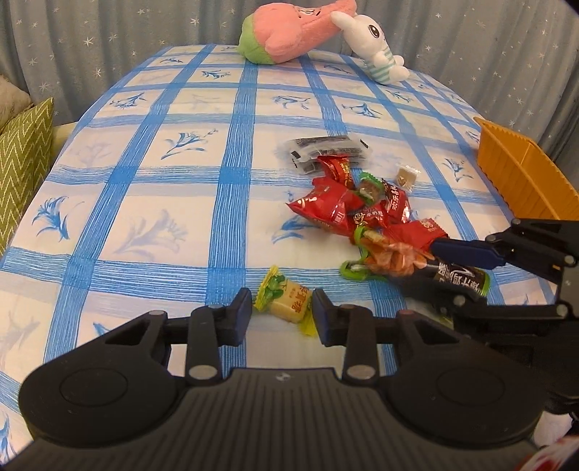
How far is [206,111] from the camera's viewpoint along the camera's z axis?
31.2 cm

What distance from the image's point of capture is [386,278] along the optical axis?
0.599 ft

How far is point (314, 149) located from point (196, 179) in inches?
4.48

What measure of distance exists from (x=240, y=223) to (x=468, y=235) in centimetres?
22.6

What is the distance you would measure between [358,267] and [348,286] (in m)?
0.016

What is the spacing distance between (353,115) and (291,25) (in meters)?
0.216

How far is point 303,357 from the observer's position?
0.150 metres

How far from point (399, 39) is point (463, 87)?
0.328 meters

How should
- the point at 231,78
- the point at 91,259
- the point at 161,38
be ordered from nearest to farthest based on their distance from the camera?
the point at 91,259, the point at 231,78, the point at 161,38

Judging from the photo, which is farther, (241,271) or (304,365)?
(241,271)

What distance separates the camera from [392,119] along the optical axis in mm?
361

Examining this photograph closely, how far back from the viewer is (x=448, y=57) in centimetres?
63.0

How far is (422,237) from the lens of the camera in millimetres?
192

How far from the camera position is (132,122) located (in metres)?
0.288

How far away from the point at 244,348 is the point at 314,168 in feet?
0.560

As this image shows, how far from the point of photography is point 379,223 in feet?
0.661

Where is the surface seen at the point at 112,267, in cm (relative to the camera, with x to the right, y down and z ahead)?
(-12.5, 2.8, 16.9)

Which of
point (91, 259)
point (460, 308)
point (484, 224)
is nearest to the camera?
point (460, 308)

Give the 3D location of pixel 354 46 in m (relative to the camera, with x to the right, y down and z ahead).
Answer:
(0.134, -0.341, 0.409)

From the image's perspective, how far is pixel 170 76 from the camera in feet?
1.273

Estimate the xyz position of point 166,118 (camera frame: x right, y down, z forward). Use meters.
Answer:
(-0.145, -0.138, 0.296)

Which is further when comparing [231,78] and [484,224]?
[231,78]

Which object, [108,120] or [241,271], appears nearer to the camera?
[241,271]
